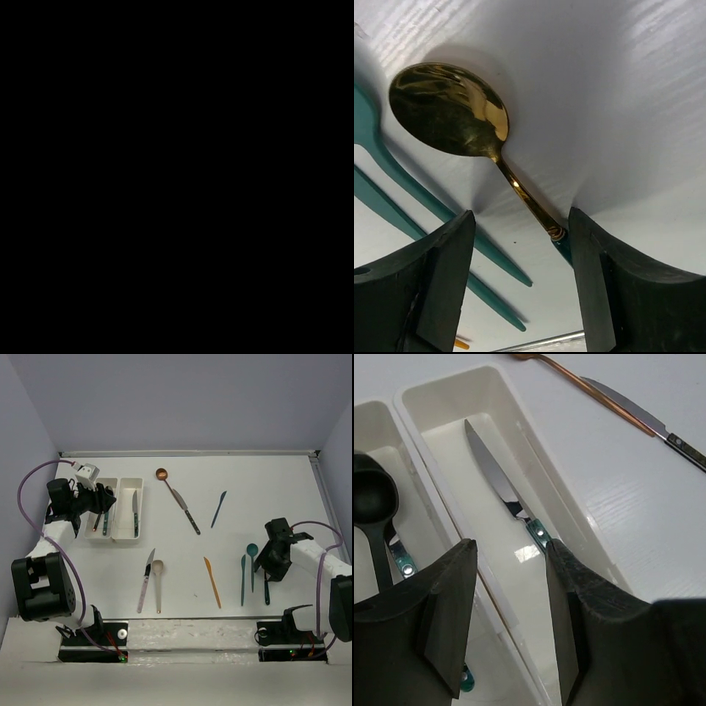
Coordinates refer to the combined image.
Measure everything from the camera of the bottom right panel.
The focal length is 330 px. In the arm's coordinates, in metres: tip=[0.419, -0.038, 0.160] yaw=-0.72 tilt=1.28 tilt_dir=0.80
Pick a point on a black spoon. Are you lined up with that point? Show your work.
Black spoon: at (368, 494)
Where the gripper would land if it went straight down: (495, 576)
Error right in the image ≈ -0.100 m
Error up in the image ≈ 0.068 m
Image right, in the arm's axes = (cos(yaw), sin(yaw)) = (cos(-0.72), sin(-0.72)) = (0.752, -0.659)
Image up, in the arm's axes = (-sin(yaw), cos(yaw)) = (0.659, 0.752)
Move = error right × image right + error up × image up = -0.100 × (0.752, -0.659) + 0.068 × (0.659, 0.752) = (-0.030, 0.117) m
Goal = tip + move = (0.419, -0.038) + (-0.030, 0.117) = (0.389, 0.079) m
Length of the move = √((-0.030)² + 0.117²) = 0.121 m
Lined up (within 0.02 m)? 0.121 ≥ 0.02, so no
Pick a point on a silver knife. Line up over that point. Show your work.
Silver knife: at (496, 482)
Where the gripper would land if it went straight down: (495, 576)
Error right in the image ≈ 0.002 m
Error up in the image ≈ 0.096 m
Image right, in the arm's axes = (cos(yaw), sin(yaw)) = (cos(-0.72), sin(-0.72)) = (0.752, -0.659)
Image up, in the arm's axes = (-sin(yaw), cos(yaw)) = (0.659, 0.752)
Move = error right × image right + error up × image up = 0.002 × (0.752, -0.659) + 0.096 × (0.659, 0.752) = (0.065, 0.071) m
Goal = tip + move = (0.419, -0.038) + (0.065, 0.071) = (0.484, 0.033) m
Length of the move = √(0.065² + 0.071²) = 0.096 m
Lined up to begin with (within 0.02 m)? 0.096 ≥ 0.02, so no
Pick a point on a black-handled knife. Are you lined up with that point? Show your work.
Black-handled knife: at (665, 435)
Where the gripper would land if it went straight down: (495, 576)
Error right in the image ≈ 0.191 m
Error up in the image ≈ 0.170 m
Image right, in the arm's axes = (cos(yaw), sin(yaw)) = (cos(-0.72), sin(-0.72)) = (0.752, -0.659)
Image up, in the arm's axes = (-sin(yaw), cos(yaw)) = (0.659, 0.752)
Move = error right × image right + error up × image up = 0.191 × (0.752, -0.659) + 0.170 × (0.659, 0.752) = (0.256, 0.002) m
Goal = tip + move = (0.419, -0.038) + (0.256, 0.002) = (0.675, -0.036) m
Length of the move = √(0.256² + 0.002²) = 0.256 m
Lined up (within 0.02 m)? 0.256 ≥ 0.02, so no
